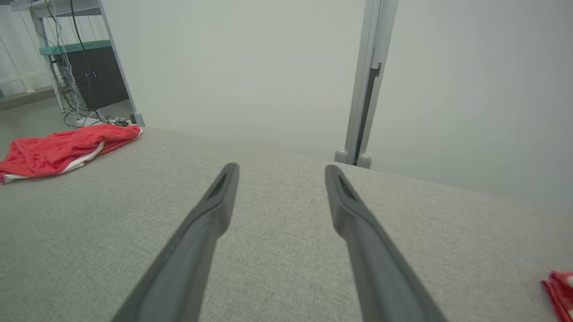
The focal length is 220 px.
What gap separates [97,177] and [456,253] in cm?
52.5

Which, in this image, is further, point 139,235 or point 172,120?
point 172,120

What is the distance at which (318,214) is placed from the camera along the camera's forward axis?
0.924 feet

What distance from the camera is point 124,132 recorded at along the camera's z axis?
47.0 centimetres

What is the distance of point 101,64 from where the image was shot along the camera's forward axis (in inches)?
69.91

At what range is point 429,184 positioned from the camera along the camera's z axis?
36.3cm

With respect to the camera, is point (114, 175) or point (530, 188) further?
point (530, 188)

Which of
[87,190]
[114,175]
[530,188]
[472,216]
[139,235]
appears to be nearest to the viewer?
[139,235]

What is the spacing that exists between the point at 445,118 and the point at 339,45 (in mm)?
320

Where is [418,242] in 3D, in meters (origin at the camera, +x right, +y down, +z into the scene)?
(0.152, 0.096, 0.246)

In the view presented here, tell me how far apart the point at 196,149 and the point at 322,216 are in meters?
0.306

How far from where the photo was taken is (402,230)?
26.1 cm

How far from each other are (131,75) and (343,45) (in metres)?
0.913

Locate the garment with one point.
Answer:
[62, 150]

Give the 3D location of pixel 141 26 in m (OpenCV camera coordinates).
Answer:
(-0.531, -0.490, 0.792)

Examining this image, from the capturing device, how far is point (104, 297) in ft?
0.649

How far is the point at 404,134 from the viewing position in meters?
0.595

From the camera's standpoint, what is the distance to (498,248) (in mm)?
239
